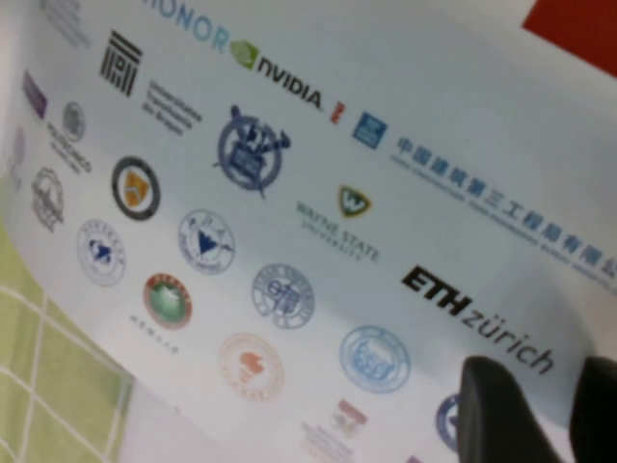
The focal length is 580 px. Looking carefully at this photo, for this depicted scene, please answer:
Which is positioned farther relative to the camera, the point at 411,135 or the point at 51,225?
the point at 51,225

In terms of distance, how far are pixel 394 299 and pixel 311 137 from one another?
40mm

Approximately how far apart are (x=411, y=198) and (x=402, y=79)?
24 mm

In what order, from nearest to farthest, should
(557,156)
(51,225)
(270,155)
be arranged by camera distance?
1. (557,156)
2. (270,155)
3. (51,225)

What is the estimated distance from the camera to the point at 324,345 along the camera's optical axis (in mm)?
140

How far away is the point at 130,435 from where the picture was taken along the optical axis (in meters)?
0.218

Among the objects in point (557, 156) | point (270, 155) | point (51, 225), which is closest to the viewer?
point (557, 156)

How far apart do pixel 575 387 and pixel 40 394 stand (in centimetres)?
20.5

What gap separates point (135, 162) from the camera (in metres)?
0.155

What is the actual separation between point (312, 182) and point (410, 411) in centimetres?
5.7

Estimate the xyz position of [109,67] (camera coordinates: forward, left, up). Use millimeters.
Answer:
(154, 52, 46)

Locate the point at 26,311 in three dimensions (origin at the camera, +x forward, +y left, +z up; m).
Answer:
(0.235, 0.112, -0.027)

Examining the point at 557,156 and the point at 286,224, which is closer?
the point at 557,156

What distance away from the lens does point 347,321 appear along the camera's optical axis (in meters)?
0.136

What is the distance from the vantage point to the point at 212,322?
0.507 feet

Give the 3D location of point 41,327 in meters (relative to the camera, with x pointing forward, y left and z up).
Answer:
(0.232, 0.104, -0.033)

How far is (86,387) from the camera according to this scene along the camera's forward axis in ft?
0.740

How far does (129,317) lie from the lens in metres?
0.169

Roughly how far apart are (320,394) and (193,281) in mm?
44

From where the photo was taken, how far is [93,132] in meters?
0.161

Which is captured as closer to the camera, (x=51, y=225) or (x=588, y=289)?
(x=588, y=289)

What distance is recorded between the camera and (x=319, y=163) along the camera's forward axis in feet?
0.426

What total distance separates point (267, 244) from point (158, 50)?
0.055 m
